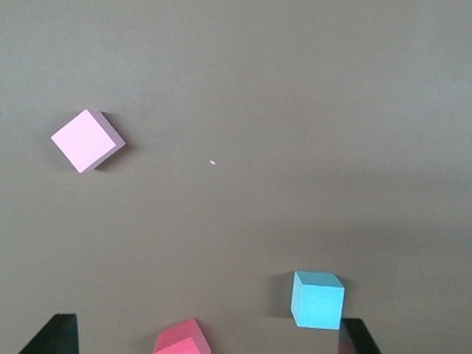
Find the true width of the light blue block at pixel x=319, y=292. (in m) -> 0.069 metres
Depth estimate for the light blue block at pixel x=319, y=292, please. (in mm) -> 606 millimetres
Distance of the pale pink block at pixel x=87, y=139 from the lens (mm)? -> 573 millimetres
